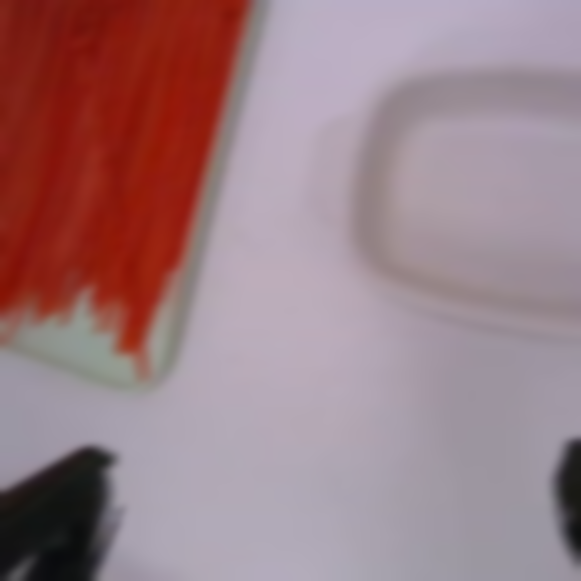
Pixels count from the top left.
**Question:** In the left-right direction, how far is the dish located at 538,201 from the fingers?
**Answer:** Best guess: 12.1 centimeters to the right.

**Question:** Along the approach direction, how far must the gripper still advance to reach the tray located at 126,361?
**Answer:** Still 22.4 centimeters.

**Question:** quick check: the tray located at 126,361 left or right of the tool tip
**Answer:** I'm going with left.

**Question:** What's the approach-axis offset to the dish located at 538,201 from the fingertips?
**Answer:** That'd be 21.0 centimeters.

